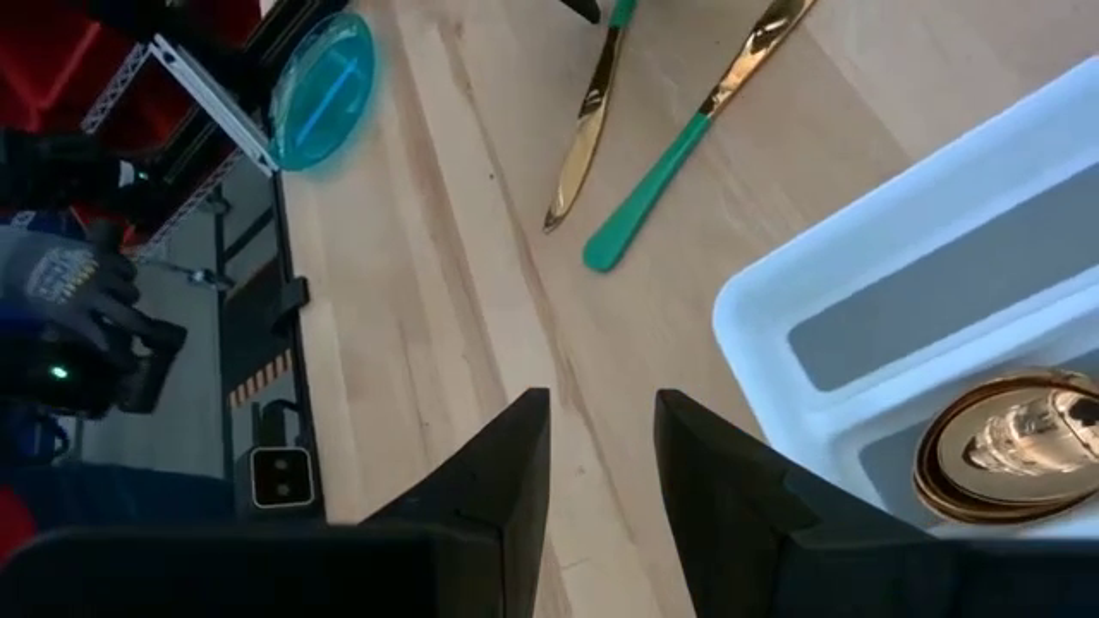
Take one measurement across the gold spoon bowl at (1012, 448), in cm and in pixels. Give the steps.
True size: about 4.6 cm
Edges: (1006, 378), (1006, 522)
Size in pixels = 522 - 378 = 144 px
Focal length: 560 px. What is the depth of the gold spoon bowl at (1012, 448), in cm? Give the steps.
Depth = focal length * true size / size in pixels = 560 * 4.6 / 144 = 17.9 cm
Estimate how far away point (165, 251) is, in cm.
242.1
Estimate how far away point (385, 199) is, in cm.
43.9
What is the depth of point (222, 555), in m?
0.035
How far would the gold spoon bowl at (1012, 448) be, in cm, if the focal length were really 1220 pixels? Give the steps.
Depth = focal length * true size / size in pixels = 1220 * 4.6 / 144 = 39.0 cm
